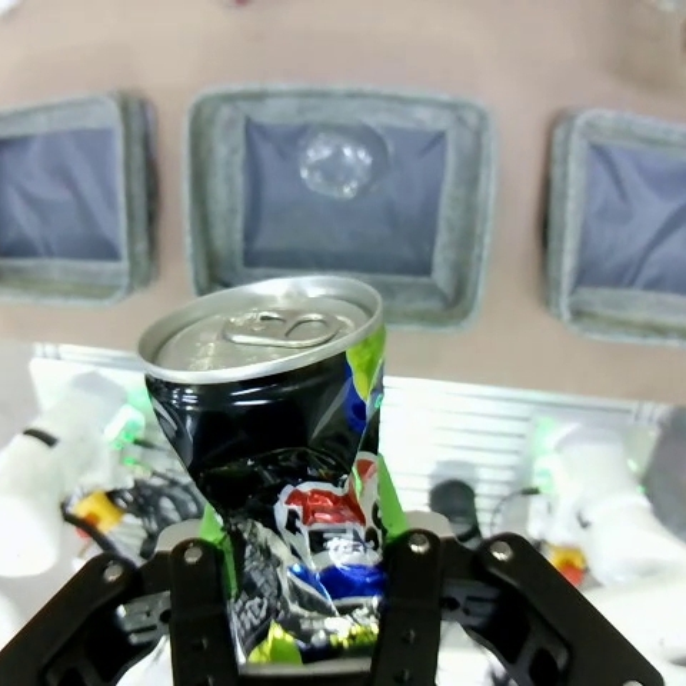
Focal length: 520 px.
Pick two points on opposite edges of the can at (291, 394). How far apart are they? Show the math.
True span ≈ 5.5 cm
Edges: (161, 427), (382, 372)
Span in pixels = √((382 − 161)² + (427 − 372)²) = 228 px
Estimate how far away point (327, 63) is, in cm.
47.5
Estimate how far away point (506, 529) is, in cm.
81.3
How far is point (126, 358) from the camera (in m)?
0.810
